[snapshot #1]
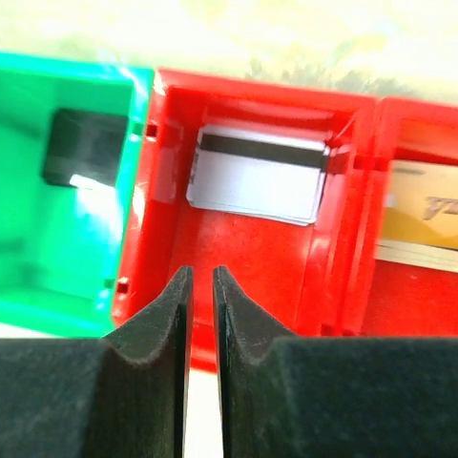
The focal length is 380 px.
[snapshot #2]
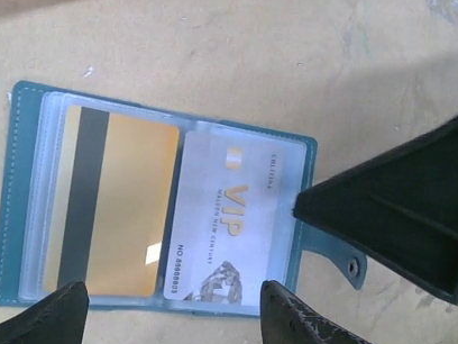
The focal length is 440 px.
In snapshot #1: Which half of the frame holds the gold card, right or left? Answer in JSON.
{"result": "right"}
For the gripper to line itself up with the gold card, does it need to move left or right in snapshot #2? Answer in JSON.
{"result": "left"}
